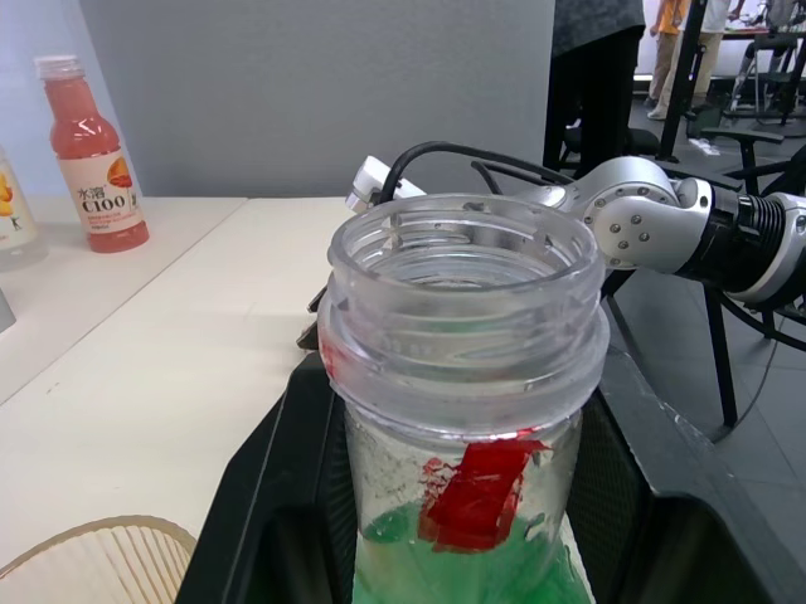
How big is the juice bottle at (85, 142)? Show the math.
Actual size ≈ 19.4 cm
Endpoints: (57, 57), (121, 250)
Apparent size = √((121 - 57)² + (250 - 57)²) = 203 px
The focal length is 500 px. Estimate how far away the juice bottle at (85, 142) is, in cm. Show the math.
Distance from the camera = focal length · actual size / apparent size = 500 · 19.4 / 203 = 47.8 cm
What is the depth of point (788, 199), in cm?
28.1
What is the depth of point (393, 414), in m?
0.061
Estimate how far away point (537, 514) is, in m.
0.068
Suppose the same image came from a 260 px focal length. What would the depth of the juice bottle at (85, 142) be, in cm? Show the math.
Distance from the camera = focal length · actual size / apparent size = 260 · 19.4 / 203 = 24.8 cm
